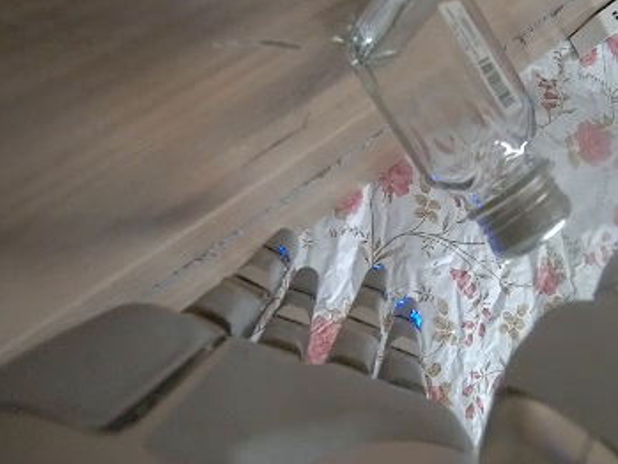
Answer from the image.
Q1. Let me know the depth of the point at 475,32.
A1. 12.2 centimeters or so.

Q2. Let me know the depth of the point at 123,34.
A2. 9.6 centimeters or so.

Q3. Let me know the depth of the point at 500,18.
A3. 27.2 centimeters or so.

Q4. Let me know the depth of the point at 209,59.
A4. 12.0 centimeters or so.

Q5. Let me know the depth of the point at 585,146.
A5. 63.9 centimeters or so.

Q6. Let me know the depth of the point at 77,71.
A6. 9.8 centimeters or so.

